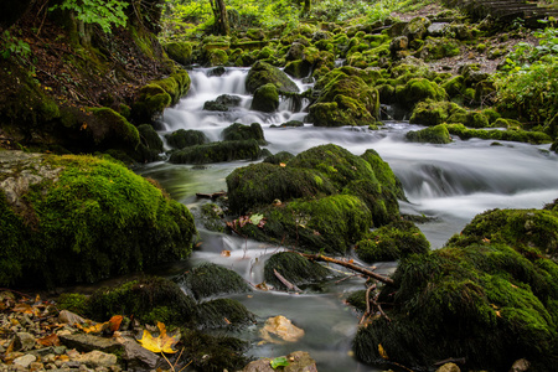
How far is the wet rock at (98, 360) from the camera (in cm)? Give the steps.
Edges: (75, 358), (117, 358)
True size ~ 22.4 cm
Size in pixels = 117 - 75 = 42 px
Focal length ~ 350 px
Distance = focal length * true size / size in pixels = 350 * 22.4 / 42 = 186.7 cm
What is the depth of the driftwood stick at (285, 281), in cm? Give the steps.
Edges: (273, 269), (301, 292)
True size ~ 36.0 cm
Size in pixels = sqrt((301 - 273)**2 + (292 - 269)**2) = 36 px
Distance = focal length * true size / size in pixels = 350 * 36.0 / 36 = 350.0 cm
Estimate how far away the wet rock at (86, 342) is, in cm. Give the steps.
Edges: (59, 339), (121, 347)
True size ~ 35.7 cm
Size in pixels = sqrt((121 - 59)**2 + (347 - 339)**2) = 63 px
Distance = focal length * true size / size in pixels = 350 * 35.7 / 63 = 198.3 cm
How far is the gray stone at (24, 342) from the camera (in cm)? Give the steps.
Edges: (14, 341), (36, 341)
True size ~ 11.7 cm
Size in pixels = 36 - 14 = 22 px
Distance = focal length * true size / size in pixels = 350 * 11.7 / 22 = 186.1 cm
